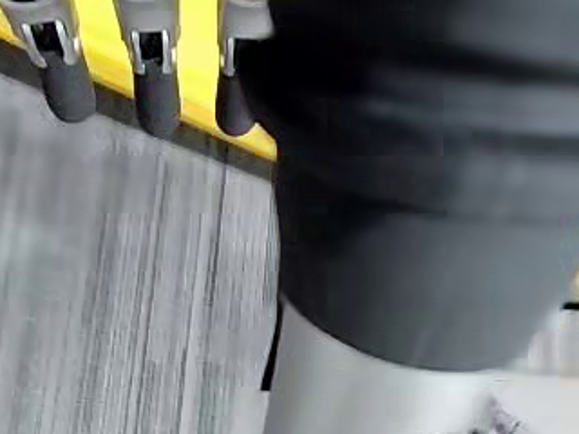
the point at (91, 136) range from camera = 0.704 meters.
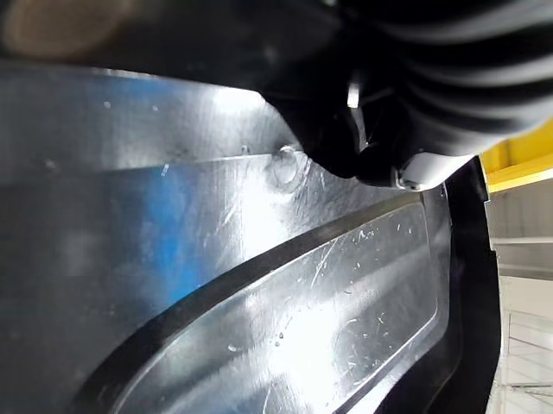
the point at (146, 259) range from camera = 0.088 meters.
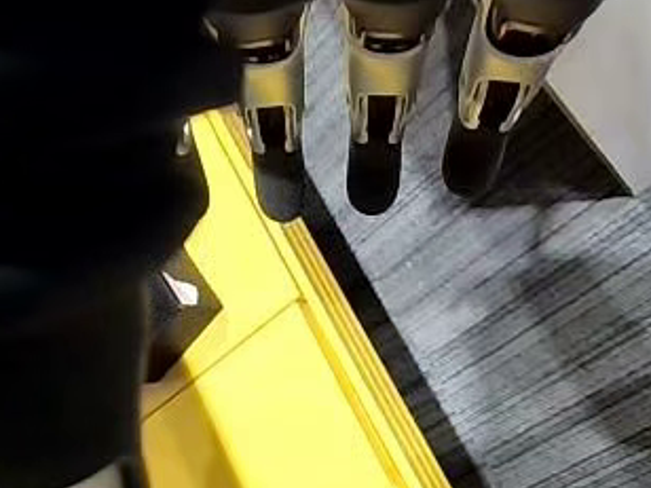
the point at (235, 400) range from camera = 0.484 meters.
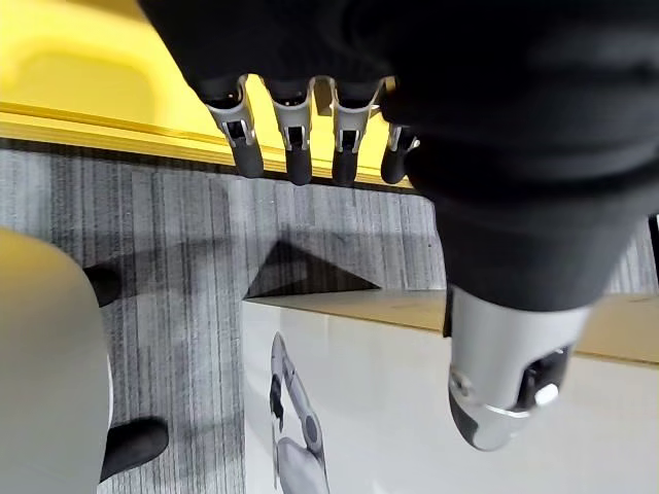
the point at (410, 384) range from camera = 0.226 meters.
